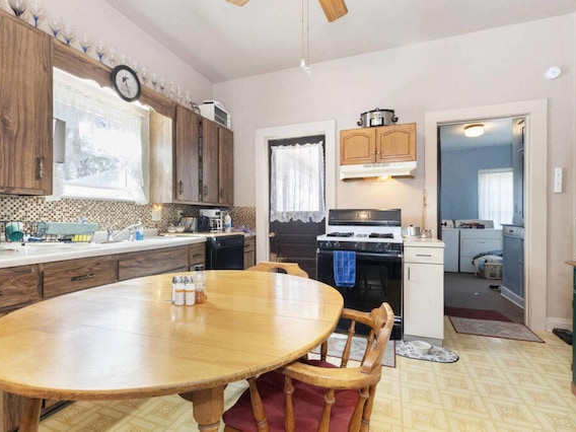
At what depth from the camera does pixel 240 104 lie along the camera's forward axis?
13.5 ft

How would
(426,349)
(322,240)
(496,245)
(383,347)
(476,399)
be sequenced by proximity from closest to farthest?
(383,347)
(476,399)
(426,349)
(322,240)
(496,245)

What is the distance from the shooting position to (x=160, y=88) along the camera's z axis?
317 centimetres

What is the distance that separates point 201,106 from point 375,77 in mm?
2114

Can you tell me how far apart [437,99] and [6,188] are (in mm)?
3781

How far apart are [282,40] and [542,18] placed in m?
2.55

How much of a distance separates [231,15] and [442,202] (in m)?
6.00

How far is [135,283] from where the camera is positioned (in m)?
1.50

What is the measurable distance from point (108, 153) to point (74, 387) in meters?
2.62

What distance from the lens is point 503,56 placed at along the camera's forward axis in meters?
3.10

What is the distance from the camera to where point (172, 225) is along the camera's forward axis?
11.3ft

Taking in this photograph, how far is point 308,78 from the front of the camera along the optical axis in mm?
3764

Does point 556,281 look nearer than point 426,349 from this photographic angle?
No

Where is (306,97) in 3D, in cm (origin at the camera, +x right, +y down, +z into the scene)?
(23, -149, 379)

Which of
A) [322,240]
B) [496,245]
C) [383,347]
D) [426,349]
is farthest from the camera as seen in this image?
[496,245]

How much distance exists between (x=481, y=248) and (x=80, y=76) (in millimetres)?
6592

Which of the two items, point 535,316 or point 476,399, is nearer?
point 476,399

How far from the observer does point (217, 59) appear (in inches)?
142

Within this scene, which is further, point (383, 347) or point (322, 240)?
point (322, 240)

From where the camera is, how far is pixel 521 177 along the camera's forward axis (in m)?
3.94

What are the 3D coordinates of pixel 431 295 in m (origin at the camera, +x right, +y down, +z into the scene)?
(1.26, 0.70, 2.66)

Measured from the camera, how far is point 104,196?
8.69 feet

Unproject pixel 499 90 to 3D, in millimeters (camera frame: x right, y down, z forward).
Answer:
(2155, -1278, 3109)
